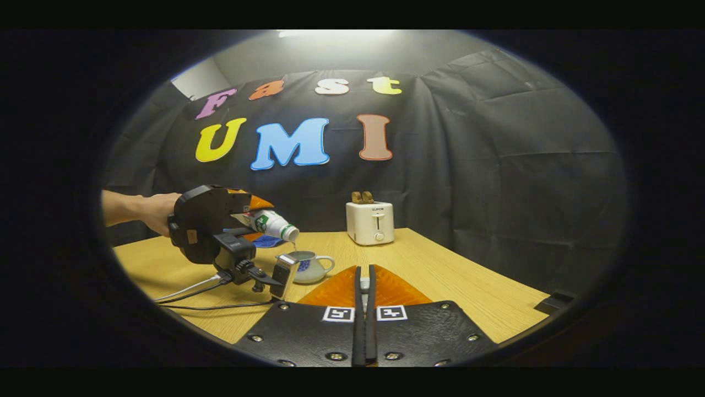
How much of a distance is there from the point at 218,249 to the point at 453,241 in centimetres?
83.1

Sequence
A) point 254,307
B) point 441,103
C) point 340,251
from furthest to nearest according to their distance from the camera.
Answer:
point 441,103 > point 340,251 > point 254,307

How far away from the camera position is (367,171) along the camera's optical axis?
706 millimetres

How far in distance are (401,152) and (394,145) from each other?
0.048 m

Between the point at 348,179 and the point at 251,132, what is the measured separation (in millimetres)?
593

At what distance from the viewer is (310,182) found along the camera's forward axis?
2.280 ft

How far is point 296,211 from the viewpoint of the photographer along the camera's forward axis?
0.710m

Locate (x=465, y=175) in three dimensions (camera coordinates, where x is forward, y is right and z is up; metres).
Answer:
(0.591, 0.501, 0.183)

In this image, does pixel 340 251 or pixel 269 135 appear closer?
pixel 340 251

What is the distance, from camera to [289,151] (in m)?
0.662

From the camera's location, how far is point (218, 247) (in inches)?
6.00

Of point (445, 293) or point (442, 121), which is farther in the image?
point (442, 121)

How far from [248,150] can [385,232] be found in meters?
0.767

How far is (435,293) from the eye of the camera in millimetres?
230

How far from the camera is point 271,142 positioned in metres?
0.646

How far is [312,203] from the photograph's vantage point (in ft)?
2.331

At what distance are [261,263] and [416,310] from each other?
0.428 meters

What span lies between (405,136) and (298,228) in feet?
2.298

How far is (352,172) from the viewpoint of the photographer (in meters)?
0.702

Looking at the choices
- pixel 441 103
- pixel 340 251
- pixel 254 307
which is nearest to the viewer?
pixel 254 307

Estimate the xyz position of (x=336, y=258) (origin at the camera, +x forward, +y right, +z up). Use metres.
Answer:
(0.428, -0.043, -0.141)

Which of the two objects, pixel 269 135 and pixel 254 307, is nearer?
pixel 254 307

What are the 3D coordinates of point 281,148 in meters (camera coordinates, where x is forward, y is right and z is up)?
(0.656, -0.328, 0.330)
